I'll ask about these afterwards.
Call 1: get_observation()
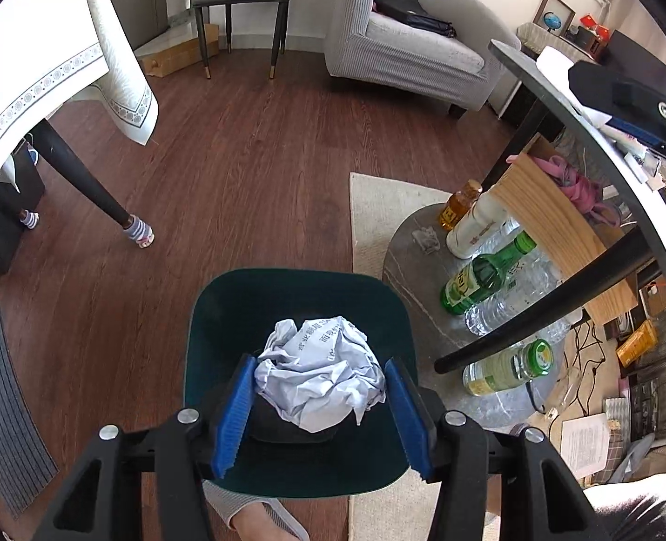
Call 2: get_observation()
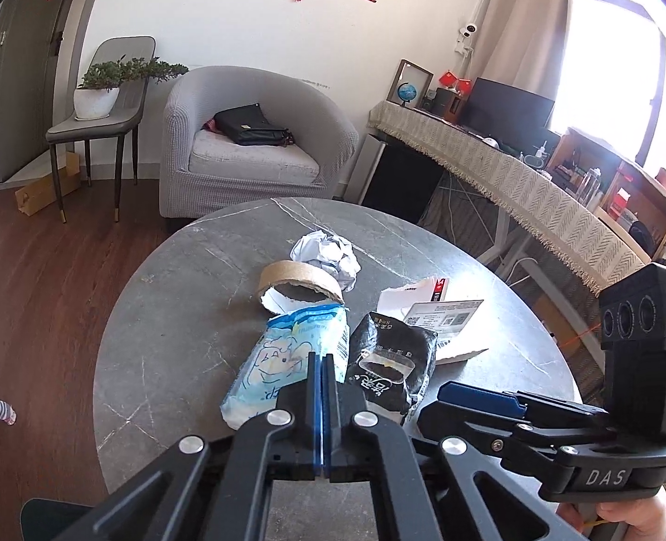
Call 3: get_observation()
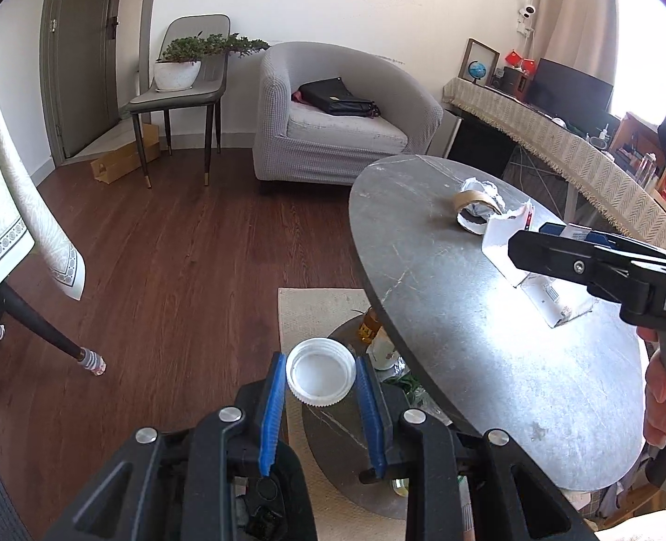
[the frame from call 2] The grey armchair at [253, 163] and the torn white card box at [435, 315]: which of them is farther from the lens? the grey armchair
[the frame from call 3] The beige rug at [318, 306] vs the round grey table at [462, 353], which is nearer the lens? the round grey table
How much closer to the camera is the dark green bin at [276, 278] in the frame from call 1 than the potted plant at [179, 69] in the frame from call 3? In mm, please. 541 millimetres
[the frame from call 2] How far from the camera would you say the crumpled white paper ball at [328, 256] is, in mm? around 212 millimetres
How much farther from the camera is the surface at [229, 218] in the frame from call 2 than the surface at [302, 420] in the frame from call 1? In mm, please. 172 millimetres
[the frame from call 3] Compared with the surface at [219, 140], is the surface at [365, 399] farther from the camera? no
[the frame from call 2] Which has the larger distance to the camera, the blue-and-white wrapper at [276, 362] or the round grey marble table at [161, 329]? the round grey marble table
